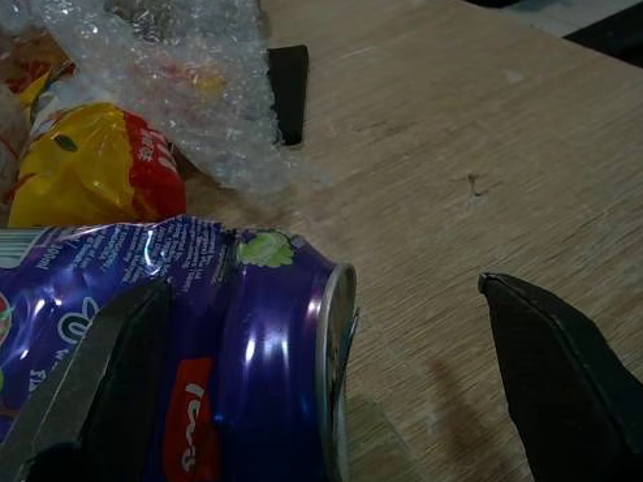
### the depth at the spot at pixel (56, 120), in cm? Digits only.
15

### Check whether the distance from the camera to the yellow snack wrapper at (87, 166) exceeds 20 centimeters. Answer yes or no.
no

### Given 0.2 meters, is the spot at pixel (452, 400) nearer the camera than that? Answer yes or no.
yes

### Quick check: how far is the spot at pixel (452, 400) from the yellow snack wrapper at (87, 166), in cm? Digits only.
11

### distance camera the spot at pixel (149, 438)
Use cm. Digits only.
9

